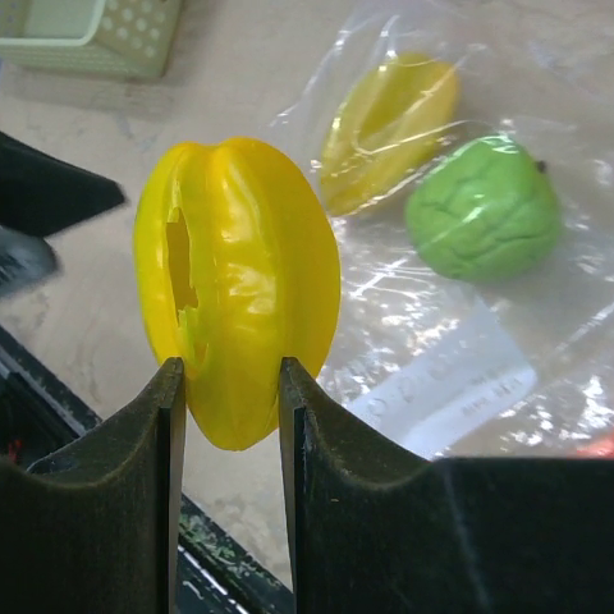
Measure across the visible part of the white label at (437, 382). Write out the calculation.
Real size: about 4.1 cm
Opposite edges: (417, 357), (474, 428)
Size in pixels = sqrt((474 - 417)^2 + (428 - 357)^2) = 91 px
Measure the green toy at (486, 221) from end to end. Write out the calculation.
Real size: about 6.2 cm
Opposite edges: (453, 153), (513, 275)
Size in pixels = sqrt((513 - 453)^2 + (275 - 153)^2) = 136 px
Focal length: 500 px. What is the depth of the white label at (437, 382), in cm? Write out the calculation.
Distance = focal length * real size / size in pixels = 500 * 4.1 / 91 = 22.5 cm
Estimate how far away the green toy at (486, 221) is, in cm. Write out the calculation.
Distance = focal length * real size / size in pixels = 500 * 6.2 / 136 = 22.8 cm
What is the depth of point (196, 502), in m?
0.394
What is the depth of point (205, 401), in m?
0.142
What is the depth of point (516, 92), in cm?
27.1
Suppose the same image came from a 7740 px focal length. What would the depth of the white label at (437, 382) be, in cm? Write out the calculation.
Distance = focal length * real size / size in pixels = 7740 * 4.1 / 91 = 348.7 cm
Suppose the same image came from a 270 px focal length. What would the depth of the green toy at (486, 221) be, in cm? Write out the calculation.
Distance = focal length * real size / size in pixels = 270 * 6.2 / 136 = 12.3 cm
